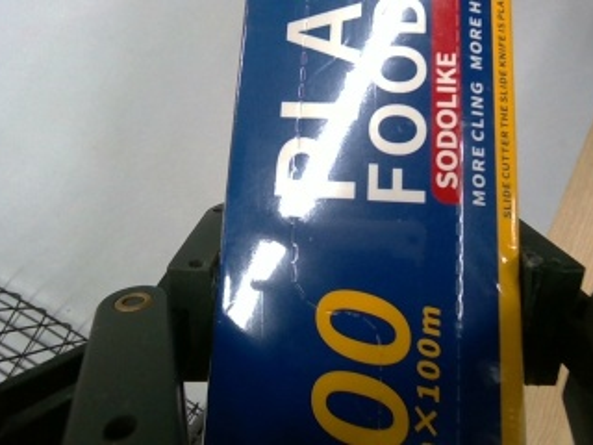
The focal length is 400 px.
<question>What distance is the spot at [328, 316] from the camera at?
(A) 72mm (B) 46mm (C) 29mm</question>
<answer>A</answer>
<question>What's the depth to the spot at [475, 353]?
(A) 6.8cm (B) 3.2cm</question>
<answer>A</answer>
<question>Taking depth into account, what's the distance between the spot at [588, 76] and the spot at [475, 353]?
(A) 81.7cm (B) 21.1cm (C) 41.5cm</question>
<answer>B</answer>
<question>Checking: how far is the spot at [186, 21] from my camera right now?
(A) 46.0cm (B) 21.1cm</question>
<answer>B</answer>
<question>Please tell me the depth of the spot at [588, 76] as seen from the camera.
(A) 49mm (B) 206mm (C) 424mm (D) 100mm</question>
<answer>B</answer>
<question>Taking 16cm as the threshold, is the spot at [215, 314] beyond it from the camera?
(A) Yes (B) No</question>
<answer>B</answer>
